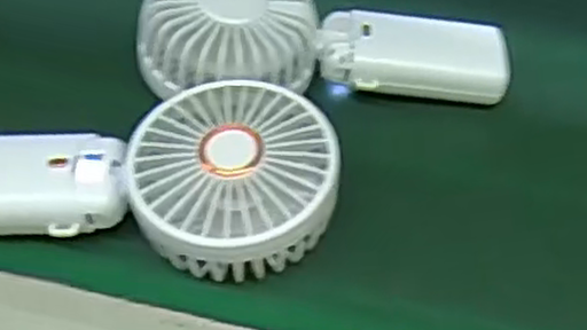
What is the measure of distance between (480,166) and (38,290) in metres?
0.215

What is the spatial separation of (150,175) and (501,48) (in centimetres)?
19.1

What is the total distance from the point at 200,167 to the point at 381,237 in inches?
3.63

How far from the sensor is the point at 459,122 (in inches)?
16.91

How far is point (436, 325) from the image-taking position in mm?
362

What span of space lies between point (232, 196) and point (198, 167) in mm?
21

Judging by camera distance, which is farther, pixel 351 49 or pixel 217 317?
pixel 351 49

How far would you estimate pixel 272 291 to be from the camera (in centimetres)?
35.9

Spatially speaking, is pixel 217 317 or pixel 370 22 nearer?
pixel 217 317

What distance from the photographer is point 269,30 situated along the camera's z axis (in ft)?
1.317

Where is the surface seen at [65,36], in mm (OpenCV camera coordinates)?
(-134, -76, 498)

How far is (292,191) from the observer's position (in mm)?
343

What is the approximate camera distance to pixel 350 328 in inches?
13.97

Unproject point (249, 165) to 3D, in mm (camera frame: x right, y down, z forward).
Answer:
(-18, 0, 350)

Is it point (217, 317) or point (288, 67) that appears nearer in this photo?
point (217, 317)

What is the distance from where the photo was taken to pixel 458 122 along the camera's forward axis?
429 mm

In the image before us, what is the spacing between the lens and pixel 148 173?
0.354 metres

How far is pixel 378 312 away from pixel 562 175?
0.125 m

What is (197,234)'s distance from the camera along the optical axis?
335mm

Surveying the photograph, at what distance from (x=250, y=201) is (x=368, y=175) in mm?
83

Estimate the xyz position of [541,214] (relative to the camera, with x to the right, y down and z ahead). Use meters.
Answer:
(0.120, 0.024, 0.403)
